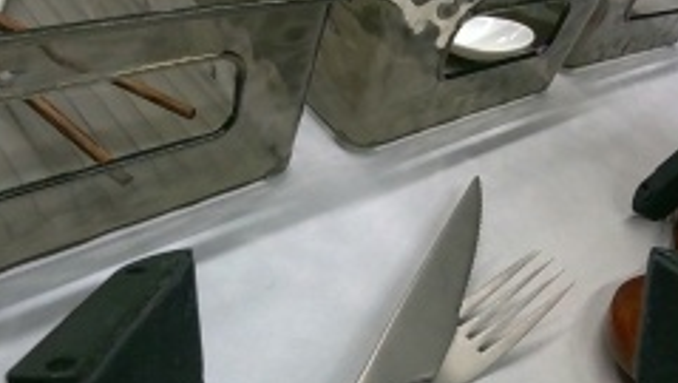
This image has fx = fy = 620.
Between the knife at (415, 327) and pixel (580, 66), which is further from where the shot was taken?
pixel (580, 66)
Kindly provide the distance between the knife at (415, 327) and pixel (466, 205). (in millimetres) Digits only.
64
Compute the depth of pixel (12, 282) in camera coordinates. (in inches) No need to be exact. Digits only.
7
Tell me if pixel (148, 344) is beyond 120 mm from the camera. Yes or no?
No.
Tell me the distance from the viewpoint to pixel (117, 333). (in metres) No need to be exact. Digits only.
0.07
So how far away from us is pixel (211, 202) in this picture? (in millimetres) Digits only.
224
